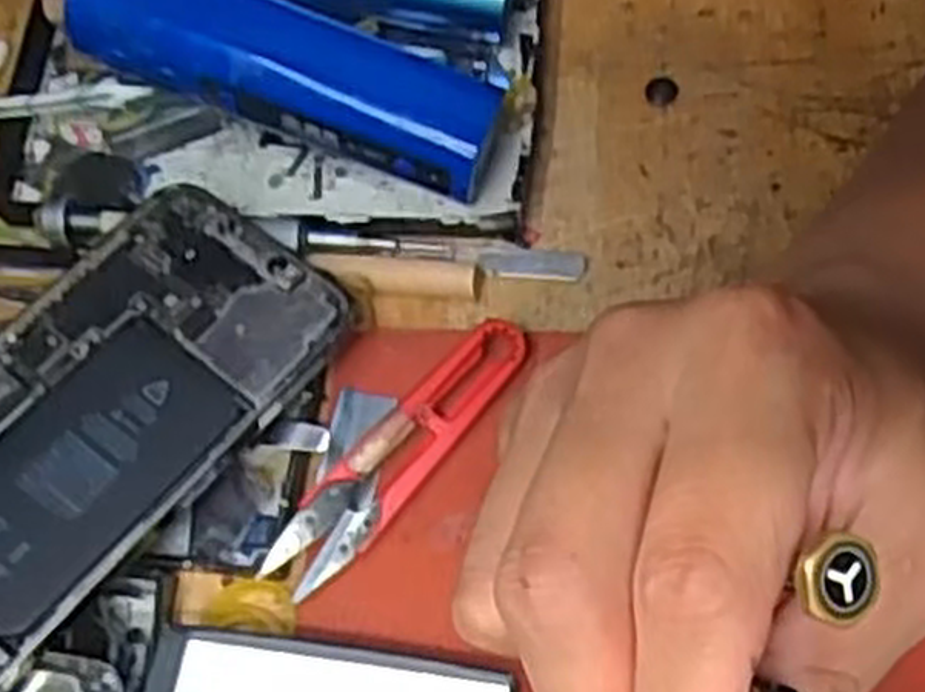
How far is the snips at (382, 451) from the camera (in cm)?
36.4
